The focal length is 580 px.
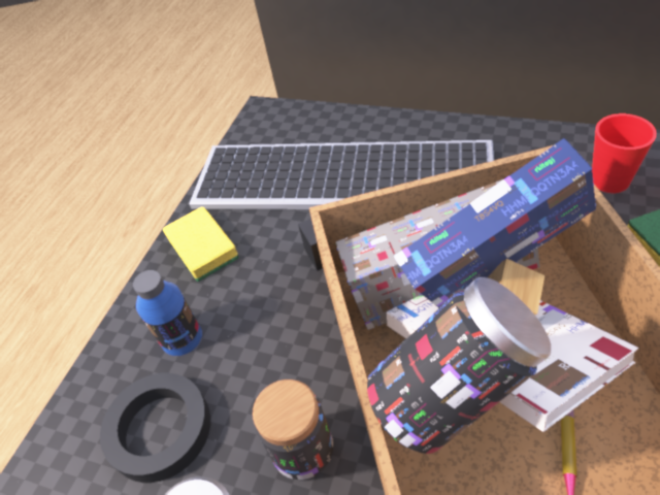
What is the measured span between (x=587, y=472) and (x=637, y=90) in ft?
2.100

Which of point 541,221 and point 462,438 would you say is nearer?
point 541,221

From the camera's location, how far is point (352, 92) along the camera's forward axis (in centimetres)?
109.7

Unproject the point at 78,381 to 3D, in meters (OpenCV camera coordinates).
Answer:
(-0.299, 0.159, 0.692)

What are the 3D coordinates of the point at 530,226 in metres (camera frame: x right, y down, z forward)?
(0.181, -0.019, 0.524)

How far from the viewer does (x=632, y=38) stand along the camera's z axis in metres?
0.860

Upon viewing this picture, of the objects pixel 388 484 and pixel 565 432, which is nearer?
pixel 388 484

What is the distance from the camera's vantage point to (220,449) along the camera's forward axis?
2.010 feet

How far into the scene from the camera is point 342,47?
103.0cm

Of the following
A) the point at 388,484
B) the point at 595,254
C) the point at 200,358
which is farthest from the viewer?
the point at 200,358

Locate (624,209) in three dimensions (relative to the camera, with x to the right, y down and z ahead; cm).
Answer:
(37.8, -4.8, 74.6)

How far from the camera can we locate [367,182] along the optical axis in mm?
821

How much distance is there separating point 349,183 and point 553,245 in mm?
285

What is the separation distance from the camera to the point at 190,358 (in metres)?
0.691

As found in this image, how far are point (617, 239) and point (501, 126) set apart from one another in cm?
34.8

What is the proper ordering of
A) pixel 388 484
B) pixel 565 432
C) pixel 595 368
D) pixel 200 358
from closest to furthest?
pixel 388 484 < pixel 595 368 < pixel 565 432 < pixel 200 358

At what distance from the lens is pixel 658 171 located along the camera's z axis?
780 millimetres

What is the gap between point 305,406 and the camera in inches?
20.61

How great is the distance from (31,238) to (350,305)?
197.8cm

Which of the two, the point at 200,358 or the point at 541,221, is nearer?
the point at 541,221

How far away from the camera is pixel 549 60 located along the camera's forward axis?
926 millimetres

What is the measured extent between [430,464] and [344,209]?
0.283 meters

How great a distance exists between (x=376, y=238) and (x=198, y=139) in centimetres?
205.9
